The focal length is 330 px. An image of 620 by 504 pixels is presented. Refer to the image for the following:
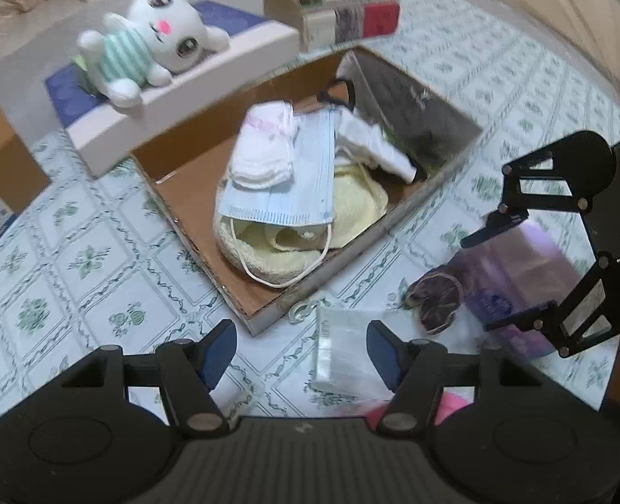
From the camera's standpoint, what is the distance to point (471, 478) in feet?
0.14

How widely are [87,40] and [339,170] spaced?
326mm

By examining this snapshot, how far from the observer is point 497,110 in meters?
0.46

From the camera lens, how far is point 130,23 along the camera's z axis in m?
0.29

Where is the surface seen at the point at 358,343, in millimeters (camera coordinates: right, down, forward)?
(44, 82, 288)

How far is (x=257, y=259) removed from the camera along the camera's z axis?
27.7 centimetres

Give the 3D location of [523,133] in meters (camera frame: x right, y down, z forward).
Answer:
(0.352, -0.192, 0.441)

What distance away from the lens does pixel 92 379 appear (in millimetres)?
73

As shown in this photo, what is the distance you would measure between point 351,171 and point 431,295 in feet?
0.54

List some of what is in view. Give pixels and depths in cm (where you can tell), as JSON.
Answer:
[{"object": "blue face mask", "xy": [298, 186], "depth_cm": 28.7}, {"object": "purple packet", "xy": [521, 284], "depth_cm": 24.6}, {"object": "grey pouch", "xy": [405, 101], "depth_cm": 33.3}, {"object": "purple scrunchie", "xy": [436, 297], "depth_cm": 26.7}, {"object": "clear plastic bag", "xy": [343, 347]}, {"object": "brown cardboard box", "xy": [186, 172], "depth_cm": 35.6}]

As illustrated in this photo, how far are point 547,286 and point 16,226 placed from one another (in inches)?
23.83

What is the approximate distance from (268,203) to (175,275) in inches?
4.69

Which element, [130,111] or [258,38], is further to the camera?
[258,38]

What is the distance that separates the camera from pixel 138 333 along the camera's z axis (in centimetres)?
27.3

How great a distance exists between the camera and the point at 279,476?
0.146 feet

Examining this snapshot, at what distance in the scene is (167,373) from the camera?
0.260 ft

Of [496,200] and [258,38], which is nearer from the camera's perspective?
[496,200]

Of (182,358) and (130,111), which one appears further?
(130,111)
